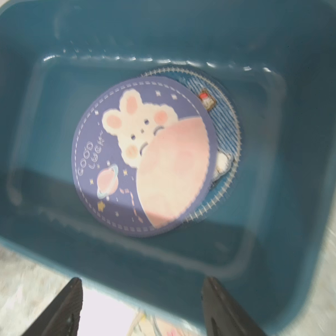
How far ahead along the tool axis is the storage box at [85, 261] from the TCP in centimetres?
7.2cm.
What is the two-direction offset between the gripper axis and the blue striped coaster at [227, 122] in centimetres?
Right: 9.2cm, up: 4.4cm.
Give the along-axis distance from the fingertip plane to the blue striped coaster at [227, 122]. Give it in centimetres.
14.8cm.
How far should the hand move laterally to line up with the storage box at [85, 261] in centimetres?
Left: 6.0cm.
